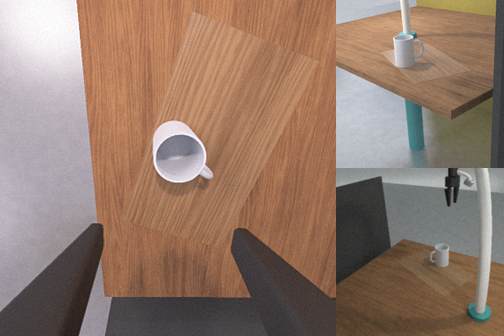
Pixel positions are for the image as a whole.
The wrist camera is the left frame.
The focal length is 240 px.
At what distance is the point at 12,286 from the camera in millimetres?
1347

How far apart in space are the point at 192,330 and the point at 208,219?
0.356m

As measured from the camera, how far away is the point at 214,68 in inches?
15.87

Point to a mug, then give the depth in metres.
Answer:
(179,153), 0.444 metres

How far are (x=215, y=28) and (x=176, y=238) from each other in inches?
15.67

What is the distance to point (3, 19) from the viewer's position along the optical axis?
0.900 m

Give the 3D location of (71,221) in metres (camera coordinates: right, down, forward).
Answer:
(-0.518, 0.281, 1.223)

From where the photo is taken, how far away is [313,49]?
1.333 ft

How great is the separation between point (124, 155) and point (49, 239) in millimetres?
1076

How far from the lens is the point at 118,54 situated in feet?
1.262

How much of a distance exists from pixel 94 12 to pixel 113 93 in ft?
0.403

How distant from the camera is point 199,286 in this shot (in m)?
0.561

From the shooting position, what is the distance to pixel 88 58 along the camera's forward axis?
0.382 m

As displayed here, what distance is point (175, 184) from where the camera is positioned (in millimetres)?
469

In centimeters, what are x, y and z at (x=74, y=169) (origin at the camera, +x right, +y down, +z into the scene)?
(-46.0, 0.5, 112.9)
